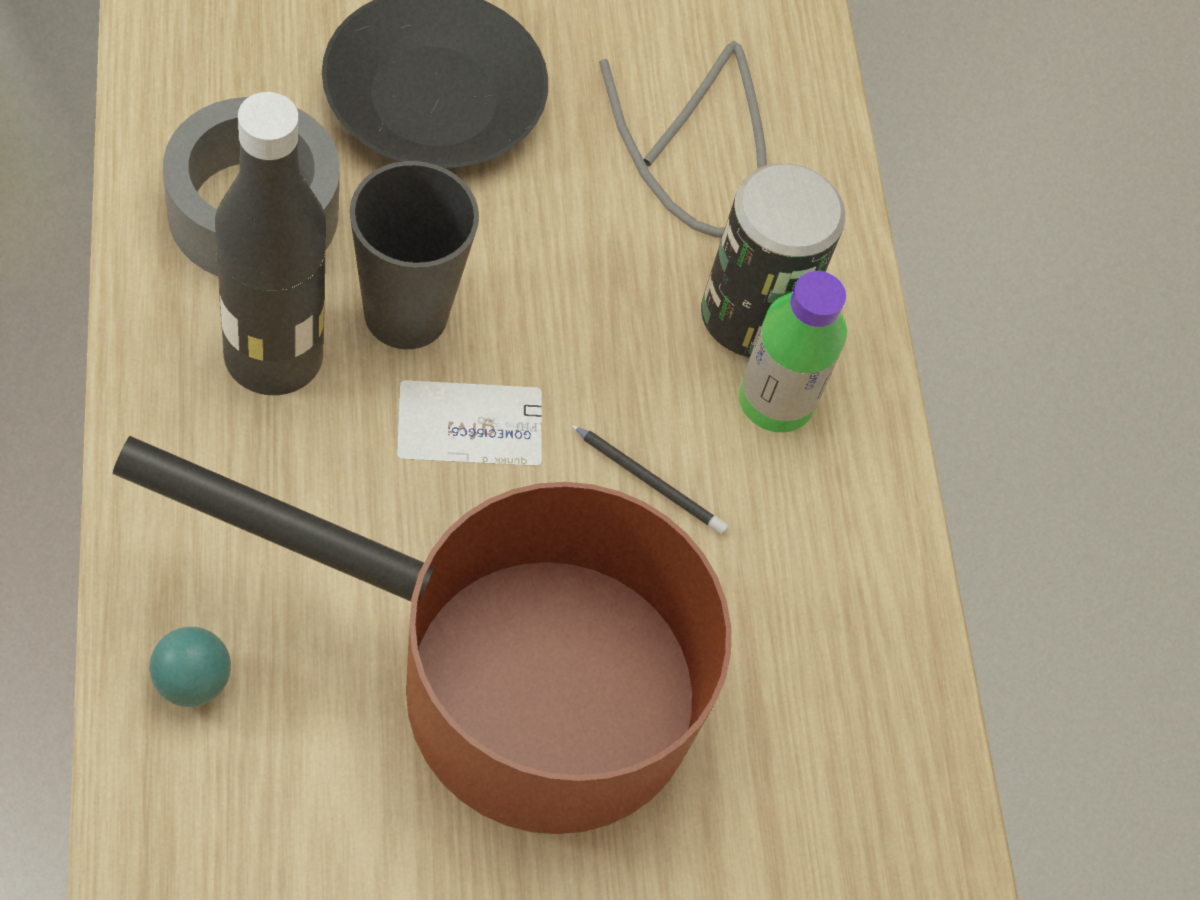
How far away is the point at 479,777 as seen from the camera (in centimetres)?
104.2

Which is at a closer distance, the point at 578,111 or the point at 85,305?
the point at 578,111

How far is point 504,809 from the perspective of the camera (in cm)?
106.7

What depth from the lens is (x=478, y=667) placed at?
1127mm

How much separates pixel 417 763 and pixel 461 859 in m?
0.06

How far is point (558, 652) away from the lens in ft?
3.73

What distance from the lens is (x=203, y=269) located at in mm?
1233

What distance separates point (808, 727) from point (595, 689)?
124 mm

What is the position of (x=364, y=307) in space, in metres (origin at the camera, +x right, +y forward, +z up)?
(-0.142, 1.210, 0.086)

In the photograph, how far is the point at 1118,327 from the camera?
2.09m

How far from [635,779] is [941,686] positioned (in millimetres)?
226

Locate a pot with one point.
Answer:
(524, 637)

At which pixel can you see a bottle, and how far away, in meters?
(271, 256), 1.073 meters

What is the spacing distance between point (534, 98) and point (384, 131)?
3.94 inches

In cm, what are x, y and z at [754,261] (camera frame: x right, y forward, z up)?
(9.0, 116.7, 11.0)

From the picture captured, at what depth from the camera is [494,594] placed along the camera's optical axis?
115.0 cm

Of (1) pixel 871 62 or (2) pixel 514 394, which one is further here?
(1) pixel 871 62

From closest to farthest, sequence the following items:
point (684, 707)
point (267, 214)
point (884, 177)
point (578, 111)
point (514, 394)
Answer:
point (267, 214) → point (684, 707) → point (514, 394) → point (578, 111) → point (884, 177)

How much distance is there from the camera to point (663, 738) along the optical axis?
1121 millimetres
